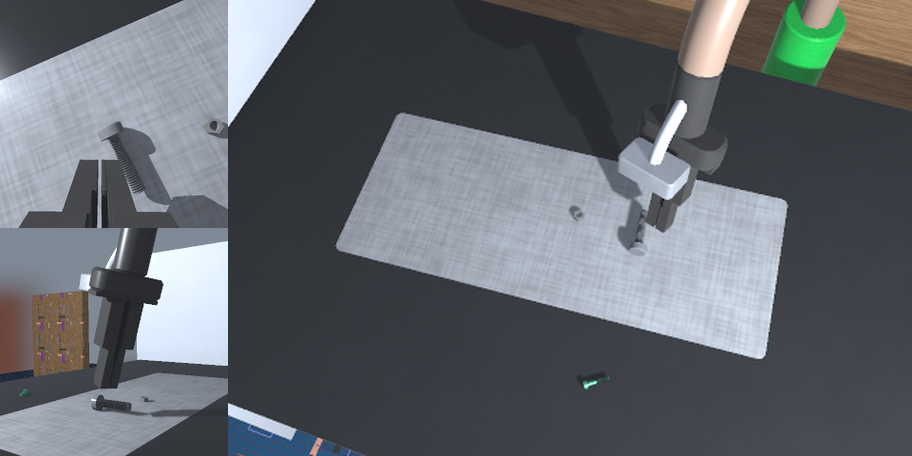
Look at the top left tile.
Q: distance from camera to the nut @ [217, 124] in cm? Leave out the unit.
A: 16.0
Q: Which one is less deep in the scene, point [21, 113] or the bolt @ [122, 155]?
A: bolt @ [122, 155]
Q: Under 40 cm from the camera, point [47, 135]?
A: Yes.
